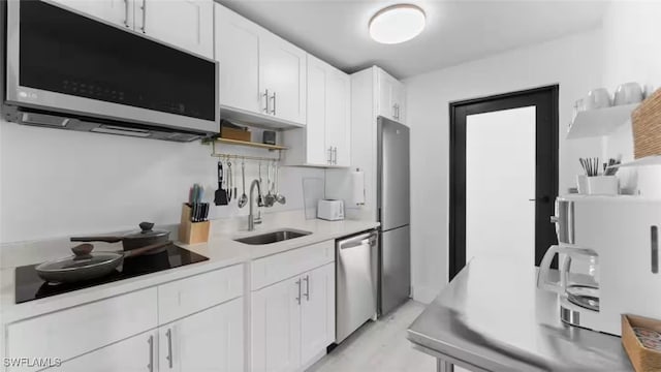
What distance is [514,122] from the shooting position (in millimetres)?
2525

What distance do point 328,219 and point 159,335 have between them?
5.49ft

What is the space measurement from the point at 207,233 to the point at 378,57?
2154mm

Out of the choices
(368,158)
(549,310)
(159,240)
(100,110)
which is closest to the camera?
(549,310)

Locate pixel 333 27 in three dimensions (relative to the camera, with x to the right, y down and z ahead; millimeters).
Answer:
(20, -1224, 2062)

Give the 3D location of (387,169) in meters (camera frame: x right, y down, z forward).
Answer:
(0.56, -0.16, 2.62)

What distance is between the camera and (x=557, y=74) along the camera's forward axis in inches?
90.5

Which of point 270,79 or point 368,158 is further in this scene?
point 368,158

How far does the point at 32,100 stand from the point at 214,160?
1.00m

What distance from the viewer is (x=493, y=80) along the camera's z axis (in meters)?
2.59

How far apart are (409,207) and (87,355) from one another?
2.72m

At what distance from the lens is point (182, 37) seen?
149 centimetres

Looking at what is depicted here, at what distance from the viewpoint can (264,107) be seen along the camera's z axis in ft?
6.30

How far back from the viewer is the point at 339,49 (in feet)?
7.88

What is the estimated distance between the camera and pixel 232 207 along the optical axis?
2053 millimetres

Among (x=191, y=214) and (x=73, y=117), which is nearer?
(x=73, y=117)

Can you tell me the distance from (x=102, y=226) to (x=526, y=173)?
3220 mm

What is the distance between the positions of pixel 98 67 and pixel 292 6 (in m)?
1.22

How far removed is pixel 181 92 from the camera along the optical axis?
4.60 ft

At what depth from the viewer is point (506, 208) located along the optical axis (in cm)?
256

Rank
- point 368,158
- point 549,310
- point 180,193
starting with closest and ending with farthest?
1. point 549,310
2. point 180,193
3. point 368,158

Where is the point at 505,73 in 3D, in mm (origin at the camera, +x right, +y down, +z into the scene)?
(1656, -1060, 2527)

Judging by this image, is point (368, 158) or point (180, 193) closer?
point (180, 193)
